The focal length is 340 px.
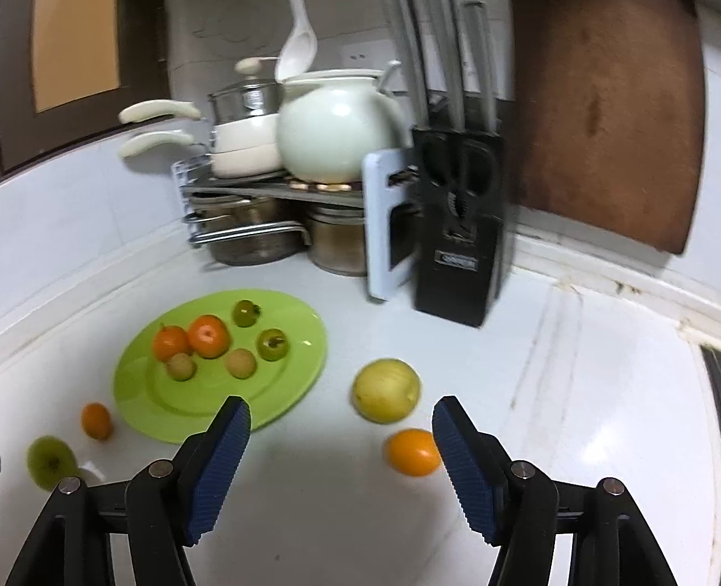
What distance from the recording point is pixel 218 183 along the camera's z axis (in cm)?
45.1

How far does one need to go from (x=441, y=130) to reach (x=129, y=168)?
1.618 feet

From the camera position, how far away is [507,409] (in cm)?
25.3

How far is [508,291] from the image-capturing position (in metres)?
0.412

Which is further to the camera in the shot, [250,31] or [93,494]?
[250,31]

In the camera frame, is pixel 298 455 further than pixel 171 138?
No

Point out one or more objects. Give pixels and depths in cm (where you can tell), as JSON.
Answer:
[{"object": "yellow pear-like fruit", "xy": [386, 390], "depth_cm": 23.0}, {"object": "orange", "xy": [411, 451], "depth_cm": 20.0}, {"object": "brown cutting board", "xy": [607, 95]}, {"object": "apple", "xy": [50, 462]}, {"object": "green plate", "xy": [171, 404], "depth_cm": 25.9}, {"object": "black knife block", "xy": [458, 217], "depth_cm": 31.2}]

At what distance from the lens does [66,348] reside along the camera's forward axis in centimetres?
33.2

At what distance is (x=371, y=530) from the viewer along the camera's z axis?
175 millimetres

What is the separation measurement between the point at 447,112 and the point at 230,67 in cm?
44.7

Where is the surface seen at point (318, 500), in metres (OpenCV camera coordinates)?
(-0.026, 0.137, 0.195)

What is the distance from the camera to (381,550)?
162 mm

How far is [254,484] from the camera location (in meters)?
0.203

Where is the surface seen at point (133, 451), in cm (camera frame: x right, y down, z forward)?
(-19.0, 13.2, 21.6)

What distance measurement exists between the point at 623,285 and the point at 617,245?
5.7 cm

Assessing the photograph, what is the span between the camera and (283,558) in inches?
6.16

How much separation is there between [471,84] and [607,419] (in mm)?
308

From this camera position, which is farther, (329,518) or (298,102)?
(298,102)
